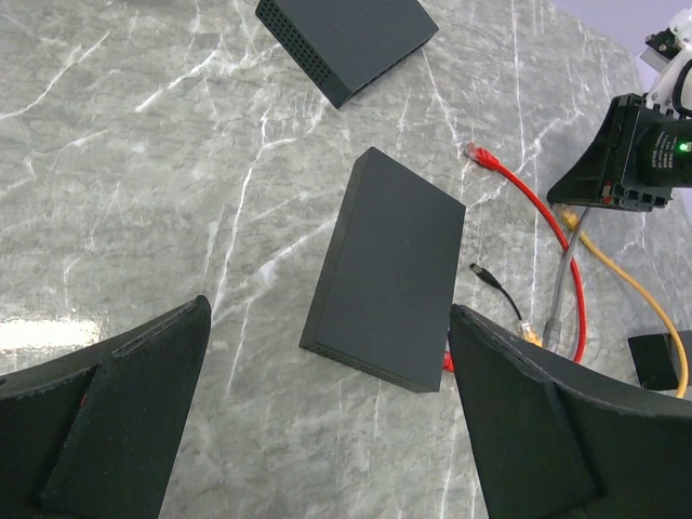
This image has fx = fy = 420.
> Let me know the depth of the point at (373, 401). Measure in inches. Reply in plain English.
Along the camera's viewing axis, the point at (373, 401) is 11.4 in out.
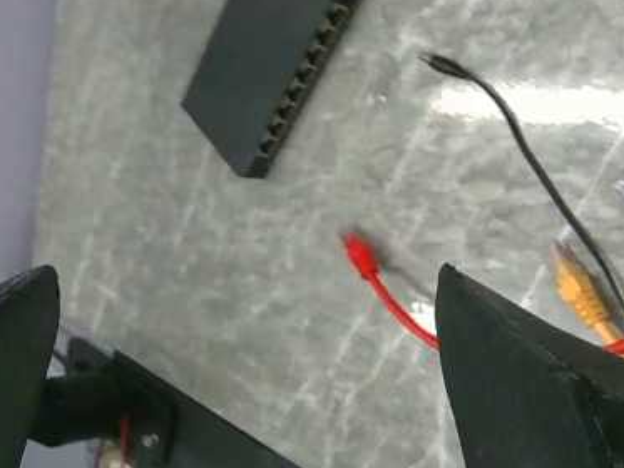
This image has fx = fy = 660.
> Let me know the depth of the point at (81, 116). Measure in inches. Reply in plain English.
Along the camera's viewing axis, the point at (81, 116) is 27.6 in out.
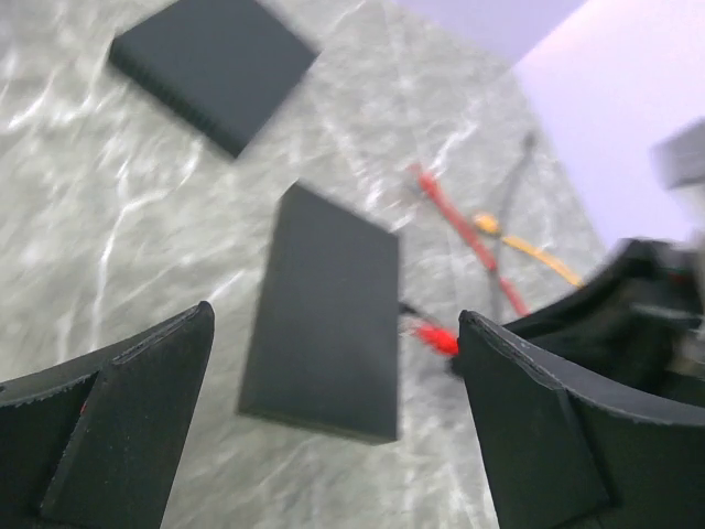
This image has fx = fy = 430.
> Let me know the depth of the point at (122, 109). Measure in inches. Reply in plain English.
Along the camera's viewing axis, the point at (122, 109) is 10.8 in out.
